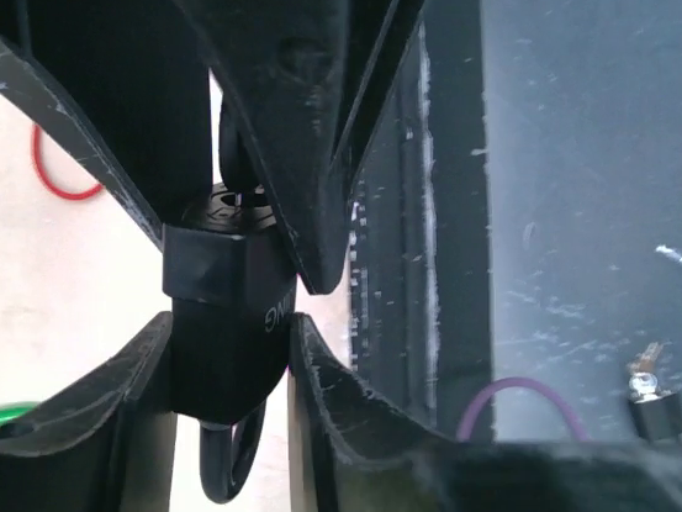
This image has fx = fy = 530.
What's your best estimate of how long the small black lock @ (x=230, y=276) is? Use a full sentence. A ruler laid along the small black lock @ (x=230, y=276) would read about 5.6 cm.
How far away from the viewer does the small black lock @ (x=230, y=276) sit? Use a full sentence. Relative to the camera, the small black lock @ (x=230, y=276) sits at a depth of 11.3 cm.
